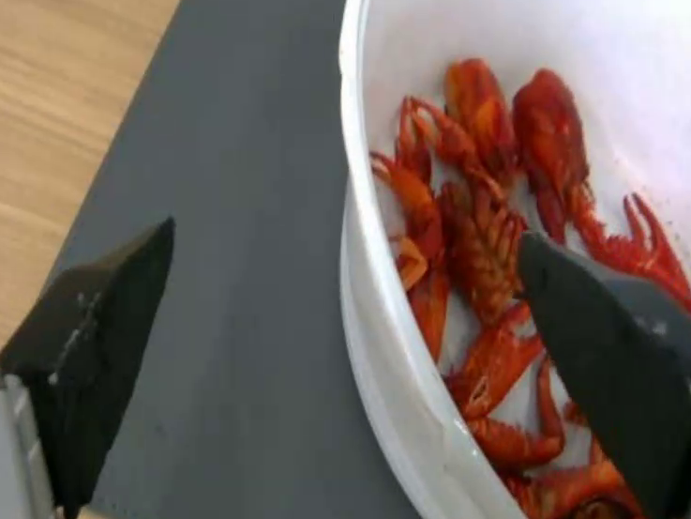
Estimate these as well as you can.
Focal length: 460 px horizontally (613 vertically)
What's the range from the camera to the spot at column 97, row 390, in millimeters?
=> About 89mm.
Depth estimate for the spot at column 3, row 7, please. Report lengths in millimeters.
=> It's roughly 217mm from the lens.
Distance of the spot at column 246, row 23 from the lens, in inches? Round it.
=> About 10in from the camera.
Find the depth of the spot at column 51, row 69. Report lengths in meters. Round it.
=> 0.21m.
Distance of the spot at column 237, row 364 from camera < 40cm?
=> yes
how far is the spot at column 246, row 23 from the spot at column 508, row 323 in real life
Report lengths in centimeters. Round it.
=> Roughly 18cm in a straight line.
